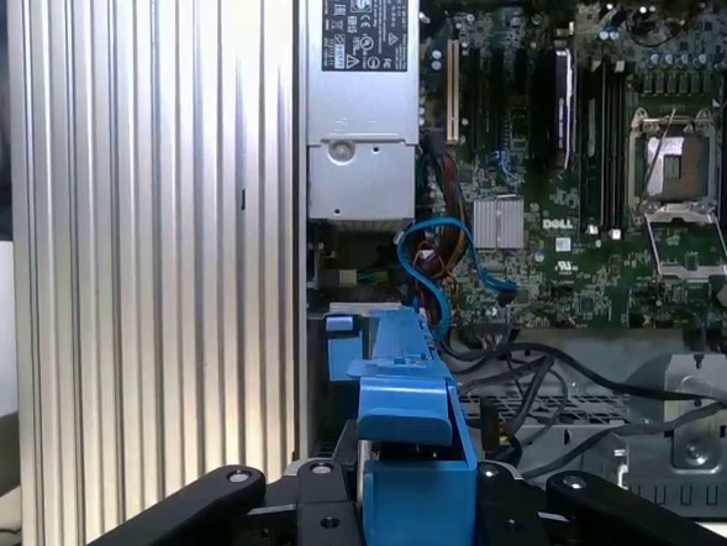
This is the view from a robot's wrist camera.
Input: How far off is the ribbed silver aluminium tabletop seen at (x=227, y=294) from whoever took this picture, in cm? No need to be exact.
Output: 45 centimetres
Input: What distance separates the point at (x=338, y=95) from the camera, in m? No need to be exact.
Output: 0.29 metres
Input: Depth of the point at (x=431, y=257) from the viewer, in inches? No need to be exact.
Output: 15 inches
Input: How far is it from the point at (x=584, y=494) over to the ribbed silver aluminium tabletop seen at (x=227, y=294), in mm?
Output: 389 millimetres
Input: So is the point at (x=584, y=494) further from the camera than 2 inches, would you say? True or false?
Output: True
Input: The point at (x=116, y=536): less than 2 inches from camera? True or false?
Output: False
